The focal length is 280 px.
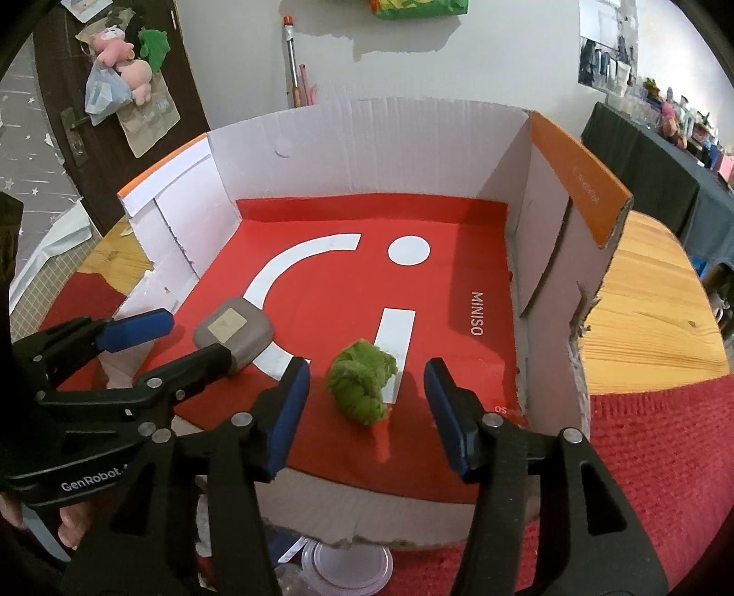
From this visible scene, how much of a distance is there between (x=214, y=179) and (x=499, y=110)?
252 mm

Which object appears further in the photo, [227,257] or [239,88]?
[239,88]

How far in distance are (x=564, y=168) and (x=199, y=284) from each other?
276 mm

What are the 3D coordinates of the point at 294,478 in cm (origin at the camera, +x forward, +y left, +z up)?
(11.1, 3.4, -8.9)

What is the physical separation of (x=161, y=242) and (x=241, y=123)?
0.122m

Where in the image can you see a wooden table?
[651, 298]

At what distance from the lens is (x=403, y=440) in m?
0.121

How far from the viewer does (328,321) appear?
0.182 metres

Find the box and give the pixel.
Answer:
(380, 133)

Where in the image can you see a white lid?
(348, 561)

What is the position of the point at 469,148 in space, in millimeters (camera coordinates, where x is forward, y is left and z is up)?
(173, -74, 102)

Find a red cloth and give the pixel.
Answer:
[656,454]

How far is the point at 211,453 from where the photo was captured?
62 millimetres

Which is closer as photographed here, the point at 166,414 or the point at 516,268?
the point at 166,414

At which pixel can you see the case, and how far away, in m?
(234, 333), 0.157 m

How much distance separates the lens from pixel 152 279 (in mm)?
181

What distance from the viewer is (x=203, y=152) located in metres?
0.206

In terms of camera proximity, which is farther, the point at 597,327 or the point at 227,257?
the point at 227,257

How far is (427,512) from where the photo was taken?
0.312 ft

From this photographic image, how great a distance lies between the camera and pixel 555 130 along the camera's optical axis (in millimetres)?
105

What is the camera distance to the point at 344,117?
0.601ft

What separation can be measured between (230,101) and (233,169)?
128.5 cm
